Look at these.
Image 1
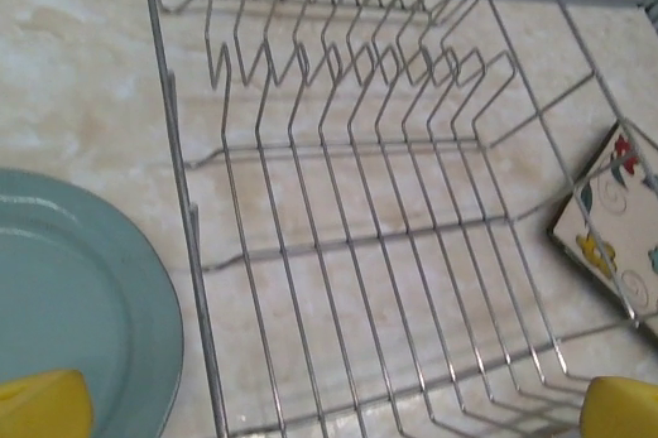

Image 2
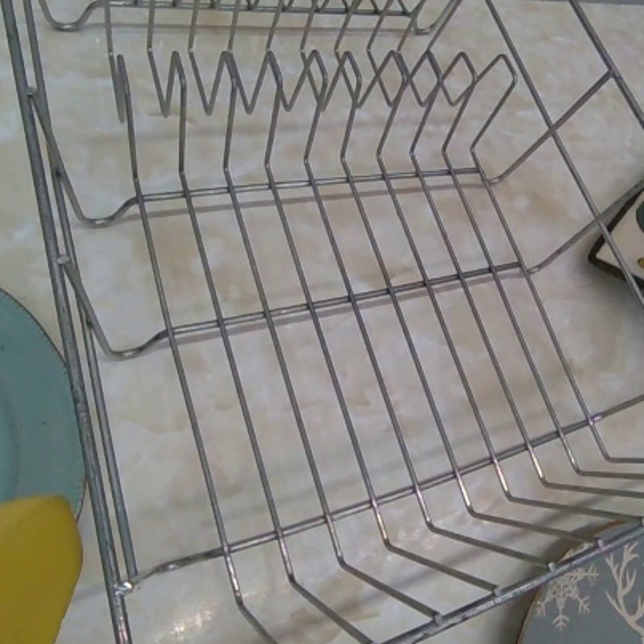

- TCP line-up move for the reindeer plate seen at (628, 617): right: 137 millimeters, then down: 247 millimeters
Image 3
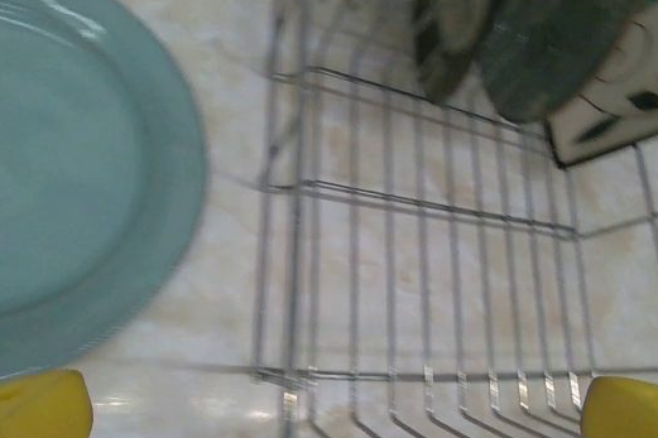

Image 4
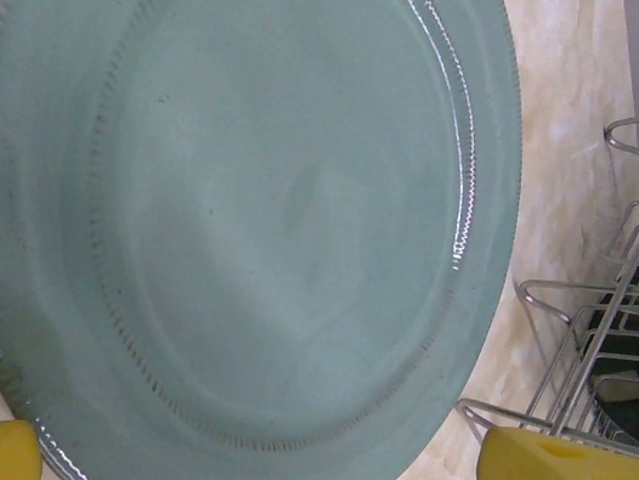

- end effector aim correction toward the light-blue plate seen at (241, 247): left: 6 millimeters, then up: 12 millimeters
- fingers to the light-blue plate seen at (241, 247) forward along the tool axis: 72 millimeters
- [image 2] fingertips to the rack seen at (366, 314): 300 millimeters
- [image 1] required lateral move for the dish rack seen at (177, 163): left
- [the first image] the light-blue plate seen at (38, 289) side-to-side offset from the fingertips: left: 179 millimeters
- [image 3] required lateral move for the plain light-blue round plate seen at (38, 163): left
